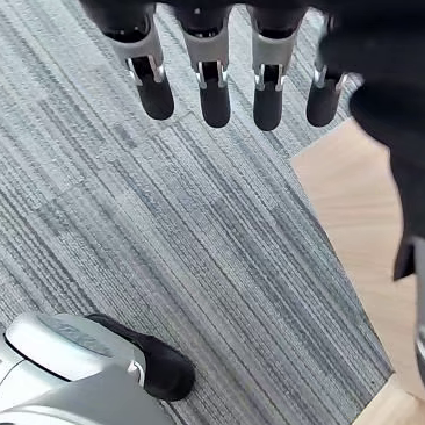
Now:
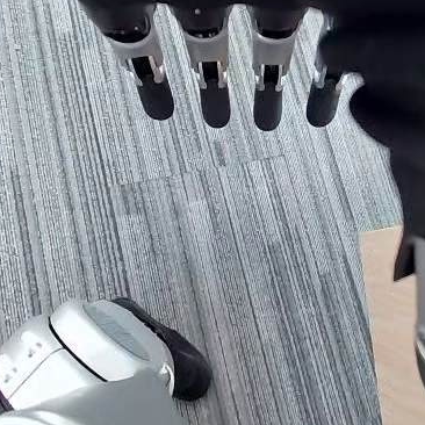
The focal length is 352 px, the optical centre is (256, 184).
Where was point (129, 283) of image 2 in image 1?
[91, 299]
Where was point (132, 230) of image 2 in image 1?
[70, 248]
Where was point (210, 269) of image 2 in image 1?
[166, 251]
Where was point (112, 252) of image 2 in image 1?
[58, 277]
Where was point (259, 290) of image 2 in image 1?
[219, 250]
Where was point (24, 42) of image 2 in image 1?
out of view
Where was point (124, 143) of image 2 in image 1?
[19, 166]
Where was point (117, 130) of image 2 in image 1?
[6, 156]
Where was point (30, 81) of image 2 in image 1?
out of view
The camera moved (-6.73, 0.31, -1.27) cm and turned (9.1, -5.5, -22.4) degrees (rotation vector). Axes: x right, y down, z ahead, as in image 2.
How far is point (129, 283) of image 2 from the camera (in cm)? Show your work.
Same point in image 1: (91, 299)
Lens distortion: small
With the camera's turn undone = (91, 299) rotated by (-9.1, 5.5, 22.4) degrees = (81, 289)
Shift in x = 81 - 129 = -48 px
Pixels from centre = 81 - 256 = -175 px
Depth = (focal length * move right - pixels from centre * move ahead) / shift = (352 * (-6.73) - (-175) * (-1.27)) / (-48) = (-2368.96 - 222.25) / (-48) = -2591.21 / (-48) = 54.0 cm
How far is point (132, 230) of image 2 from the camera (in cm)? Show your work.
Same point in image 1: (70, 248)
Lens distortion: small
With the camera's turn undone = (70, 248) rotated by (-9.1, 5.5, 22.4) degrees = (86, 233)
Shift in x = 86 - 132 = -46 px
Pixels from centre = 86 - 256 = -170 px
Depth = (focal length * move right - pixels from centre * move ahead) / shift = (352 * (-6.73) - (-170) * (-1.27)) / (-46) = (-2368.96 - 215.9) / (-46) = -2584.86 / (-46) = 56.2 cm
